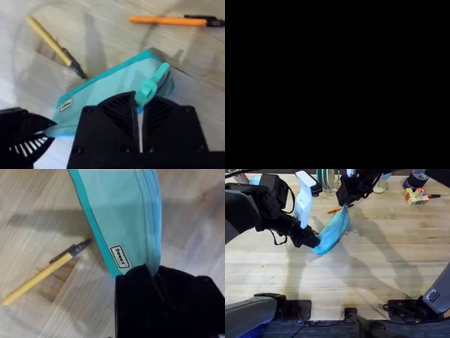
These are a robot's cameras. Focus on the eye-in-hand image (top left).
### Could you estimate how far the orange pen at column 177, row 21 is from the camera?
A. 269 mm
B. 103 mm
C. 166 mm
A. 269 mm

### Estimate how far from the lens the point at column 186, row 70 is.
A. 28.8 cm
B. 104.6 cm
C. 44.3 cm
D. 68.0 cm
A. 28.8 cm

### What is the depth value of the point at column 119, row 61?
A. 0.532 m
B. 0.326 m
B. 0.326 m

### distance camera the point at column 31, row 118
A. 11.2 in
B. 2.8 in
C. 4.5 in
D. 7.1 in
A. 11.2 in

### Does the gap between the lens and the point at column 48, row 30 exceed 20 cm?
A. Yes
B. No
A. Yes

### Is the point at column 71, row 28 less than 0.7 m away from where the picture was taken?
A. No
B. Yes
B. Yes

